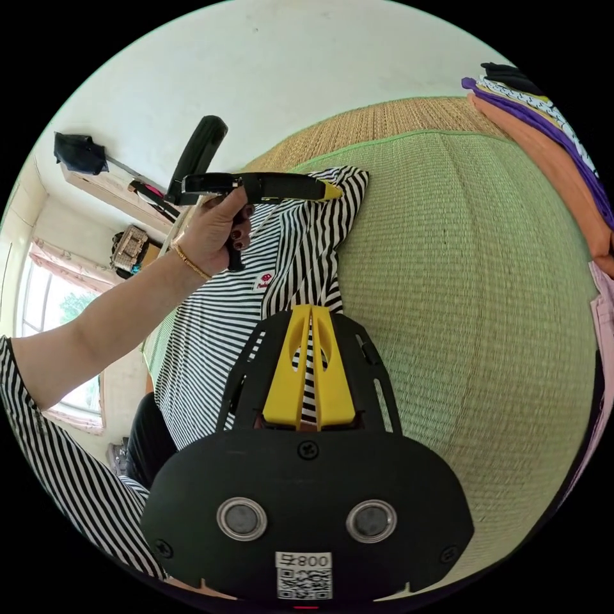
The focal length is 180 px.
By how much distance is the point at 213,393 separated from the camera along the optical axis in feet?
1.005

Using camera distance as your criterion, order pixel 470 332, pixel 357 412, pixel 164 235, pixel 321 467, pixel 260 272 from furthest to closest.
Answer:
pixel 164 235, pixel 260 272, pixel 470 332, pixel 357 412, pixel 321 467

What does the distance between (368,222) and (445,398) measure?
0.218 metres

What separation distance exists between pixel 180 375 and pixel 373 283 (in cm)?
53.5

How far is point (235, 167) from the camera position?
709mm

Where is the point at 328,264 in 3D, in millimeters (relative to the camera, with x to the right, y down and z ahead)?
(24, -58, 220)

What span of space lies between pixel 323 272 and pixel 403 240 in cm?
10.3

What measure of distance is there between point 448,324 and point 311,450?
15.3 cm

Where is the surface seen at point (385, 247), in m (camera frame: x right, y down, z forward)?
(0.089, -0.074, 0.191)

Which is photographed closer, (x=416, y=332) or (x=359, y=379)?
(x=359, y=379)

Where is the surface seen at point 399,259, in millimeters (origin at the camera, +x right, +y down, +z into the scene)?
(98, -56, 177)

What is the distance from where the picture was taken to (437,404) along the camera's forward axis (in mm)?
118

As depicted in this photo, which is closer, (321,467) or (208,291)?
(321,467)

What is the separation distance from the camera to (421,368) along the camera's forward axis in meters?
0.136

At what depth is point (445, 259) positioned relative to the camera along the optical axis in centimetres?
14.5

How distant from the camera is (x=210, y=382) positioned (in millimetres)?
320

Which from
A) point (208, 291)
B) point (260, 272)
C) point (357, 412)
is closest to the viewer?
point (357, 412)

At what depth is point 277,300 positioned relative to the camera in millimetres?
241

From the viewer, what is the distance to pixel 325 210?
0.818 feet

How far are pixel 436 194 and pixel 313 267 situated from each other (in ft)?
0.618

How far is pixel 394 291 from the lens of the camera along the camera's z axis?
17.1 cm

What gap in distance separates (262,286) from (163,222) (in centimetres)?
239.4

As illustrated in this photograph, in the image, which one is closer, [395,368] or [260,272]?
[395,368]
